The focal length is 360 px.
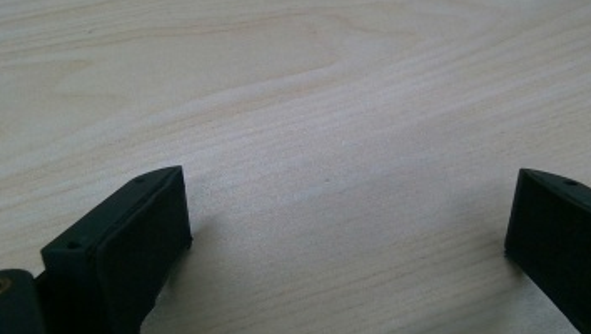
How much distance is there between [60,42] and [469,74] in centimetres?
15.1

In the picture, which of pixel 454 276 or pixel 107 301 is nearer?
pixel 107 301

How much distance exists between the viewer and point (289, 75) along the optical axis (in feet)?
0.419

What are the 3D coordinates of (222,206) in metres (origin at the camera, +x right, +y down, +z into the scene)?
(-0.021, 0.011, 0.107)

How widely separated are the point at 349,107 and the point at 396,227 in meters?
0.043

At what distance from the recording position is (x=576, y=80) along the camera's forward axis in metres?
0.122

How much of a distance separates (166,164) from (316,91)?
54 millimetres

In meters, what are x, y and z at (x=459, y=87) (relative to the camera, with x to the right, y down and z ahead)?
(0.057, -0.027, 0.122)

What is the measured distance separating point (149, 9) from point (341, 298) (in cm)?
13.0

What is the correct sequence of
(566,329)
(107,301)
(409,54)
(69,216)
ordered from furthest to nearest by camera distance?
(409,54) → (69,216) → (566,329) → (107,301)

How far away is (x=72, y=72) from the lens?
0.133m

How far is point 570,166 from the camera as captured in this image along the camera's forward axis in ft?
0.352

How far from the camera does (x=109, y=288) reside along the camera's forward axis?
6.2 cm

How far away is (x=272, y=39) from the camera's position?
13.6cm

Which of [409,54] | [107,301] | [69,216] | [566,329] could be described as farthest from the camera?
[409,54]

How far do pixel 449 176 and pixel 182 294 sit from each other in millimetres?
83

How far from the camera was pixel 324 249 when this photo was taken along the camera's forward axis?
0.100 metres

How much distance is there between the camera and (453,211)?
0.338 ft

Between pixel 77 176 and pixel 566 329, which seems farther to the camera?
pixel 77 176

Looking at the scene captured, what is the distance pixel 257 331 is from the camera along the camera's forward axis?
0.301ft

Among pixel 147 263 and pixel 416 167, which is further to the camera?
pixel 416 167

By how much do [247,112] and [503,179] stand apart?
0.083 meters

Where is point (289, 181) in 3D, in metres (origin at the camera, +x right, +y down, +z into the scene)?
(-0.002, 0.004, 0.110)
